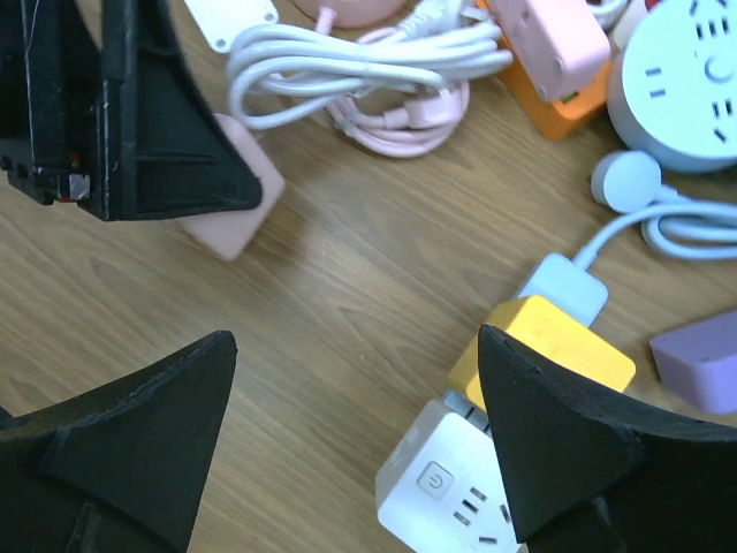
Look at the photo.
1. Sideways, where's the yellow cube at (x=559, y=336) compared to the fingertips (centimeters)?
right by 9.1
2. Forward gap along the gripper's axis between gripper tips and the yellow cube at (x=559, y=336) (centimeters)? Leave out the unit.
3.1
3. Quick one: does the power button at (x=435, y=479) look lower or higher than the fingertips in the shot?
lower
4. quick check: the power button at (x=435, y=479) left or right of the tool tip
right
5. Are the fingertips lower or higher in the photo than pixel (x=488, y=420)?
higher
